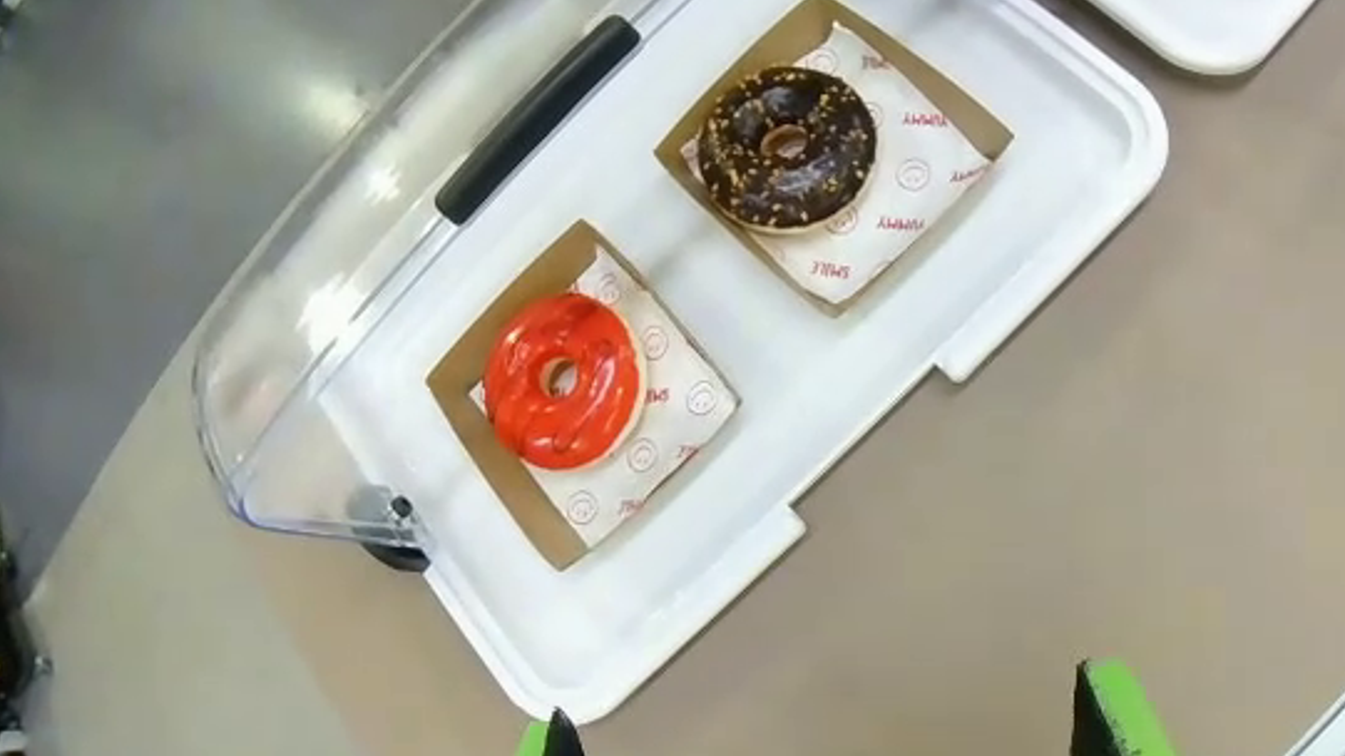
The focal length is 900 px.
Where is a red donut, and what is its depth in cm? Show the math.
Pixel: (563, 376)
Opposite edges: (503, 443), (622, 324)
Apparent size = √((622 - 503)² + (443 - 324)²) = 168 px
Physical size ≈ 8.9 cm
Distance from the camera = focal length · physical size / apparent size = 900 · 8.9 / 168 = 47.7 cm
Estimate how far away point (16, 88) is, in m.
2.374
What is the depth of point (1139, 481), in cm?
41.0
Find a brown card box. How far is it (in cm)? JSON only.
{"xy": [801, 31], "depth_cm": 45.8}
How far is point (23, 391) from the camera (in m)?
2.029
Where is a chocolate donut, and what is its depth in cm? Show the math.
Pixel: (789, 135)
Opposite edges: (699, 150), (876, 150)
Apparent size = 876 - 699 = 177 px
Physical size ≈ 9.2 cm
Distance from the camera = focal length · physical size / apparent size = 900 · 9.2 / 177 = 46.8 cm
